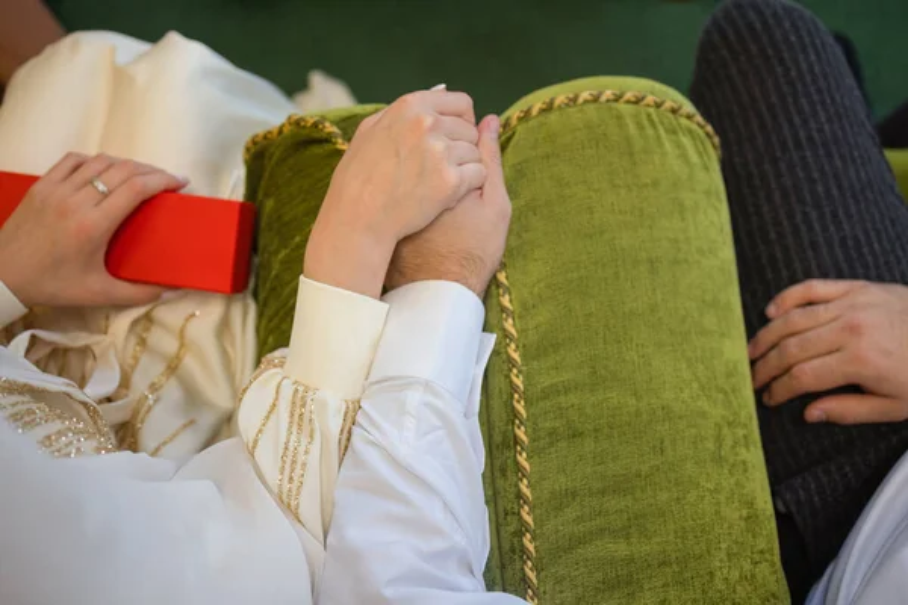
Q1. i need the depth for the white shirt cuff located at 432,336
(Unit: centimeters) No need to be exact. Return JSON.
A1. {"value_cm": 73}

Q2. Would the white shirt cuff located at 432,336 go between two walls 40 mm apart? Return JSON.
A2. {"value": false}

